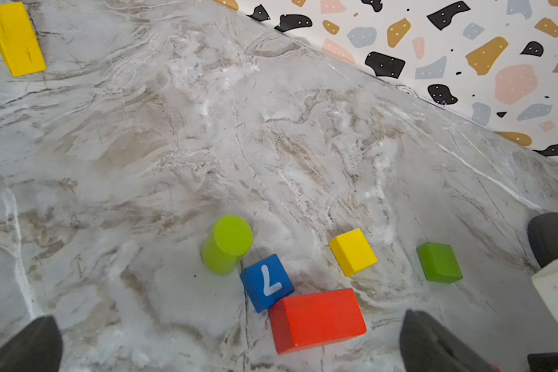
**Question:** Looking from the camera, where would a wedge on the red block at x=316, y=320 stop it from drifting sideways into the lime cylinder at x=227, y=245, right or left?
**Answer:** left

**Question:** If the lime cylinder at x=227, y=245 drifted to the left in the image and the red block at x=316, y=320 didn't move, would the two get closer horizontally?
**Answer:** no

